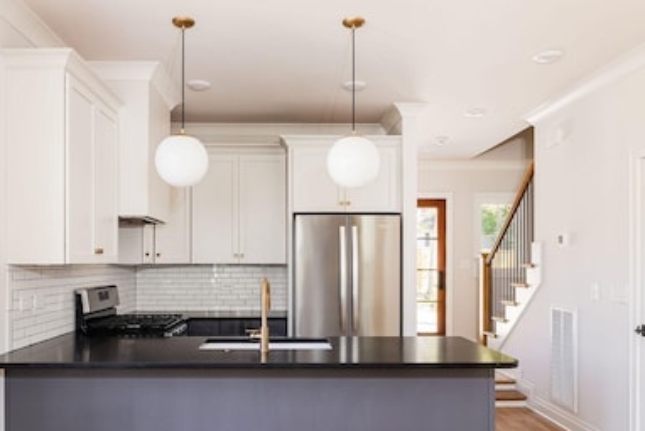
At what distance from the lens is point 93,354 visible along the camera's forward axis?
2925 millimetres

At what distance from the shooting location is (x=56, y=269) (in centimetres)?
363

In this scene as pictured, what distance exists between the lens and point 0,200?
9.57ft

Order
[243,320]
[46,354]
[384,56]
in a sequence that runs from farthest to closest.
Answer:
[243,320]
[384,56]
[46,354]

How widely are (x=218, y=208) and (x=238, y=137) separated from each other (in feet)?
2.74

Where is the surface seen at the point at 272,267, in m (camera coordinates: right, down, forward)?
(-0.46, 0.49, 5.58)

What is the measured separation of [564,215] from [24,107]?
4.03m

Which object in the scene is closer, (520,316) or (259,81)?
(259,81)

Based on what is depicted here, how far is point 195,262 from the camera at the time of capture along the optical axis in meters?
5.19

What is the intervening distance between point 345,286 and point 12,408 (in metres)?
2.59

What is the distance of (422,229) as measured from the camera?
814cm

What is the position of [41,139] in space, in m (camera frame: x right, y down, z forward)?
(-1.41, -0.38, 3.02)

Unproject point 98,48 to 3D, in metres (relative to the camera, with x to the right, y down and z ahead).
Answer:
(-1.41, -1.04, 3.86)

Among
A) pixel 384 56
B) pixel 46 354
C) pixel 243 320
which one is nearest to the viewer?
pixel 46 354

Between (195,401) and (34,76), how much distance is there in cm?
180

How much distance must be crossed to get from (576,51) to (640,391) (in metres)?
2.19

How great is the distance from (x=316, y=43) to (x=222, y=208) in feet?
6.48

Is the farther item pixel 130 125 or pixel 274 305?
pixel 274 305

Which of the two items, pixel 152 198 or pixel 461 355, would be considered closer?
pixel 461 355

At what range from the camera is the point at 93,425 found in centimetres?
295

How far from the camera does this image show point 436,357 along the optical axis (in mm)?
2912

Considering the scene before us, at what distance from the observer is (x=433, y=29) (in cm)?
361

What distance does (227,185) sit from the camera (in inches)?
208
